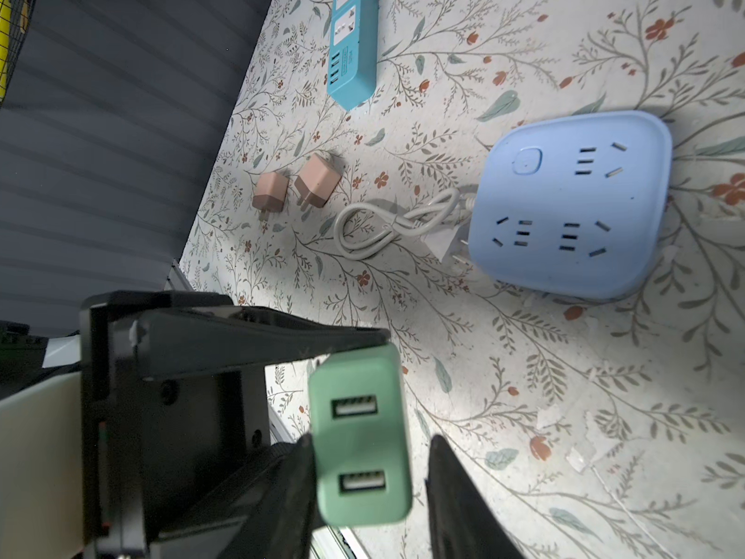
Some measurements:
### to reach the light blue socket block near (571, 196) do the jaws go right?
Yes

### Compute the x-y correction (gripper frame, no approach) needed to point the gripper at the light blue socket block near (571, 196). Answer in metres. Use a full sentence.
Aligning the claw with the light blue socket block near (571, 196) in the tool frame takes 0.116 metres to the right and 0.043 metres up.

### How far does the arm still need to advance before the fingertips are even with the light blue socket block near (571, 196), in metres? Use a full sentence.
In the pointing direction, the distance still to close between the jaws and the light blue socket block near (571, 196) is 0.116 metres.

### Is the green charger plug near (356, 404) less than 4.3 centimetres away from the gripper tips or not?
Yes

